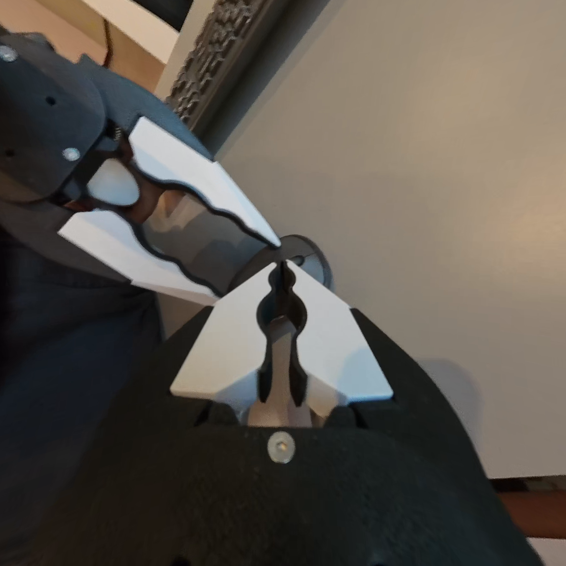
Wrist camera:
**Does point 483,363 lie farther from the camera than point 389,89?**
Nope

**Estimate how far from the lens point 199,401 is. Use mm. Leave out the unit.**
63

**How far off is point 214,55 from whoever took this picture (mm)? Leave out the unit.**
231

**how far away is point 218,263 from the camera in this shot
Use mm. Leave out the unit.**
260

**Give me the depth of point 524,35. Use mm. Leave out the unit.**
111

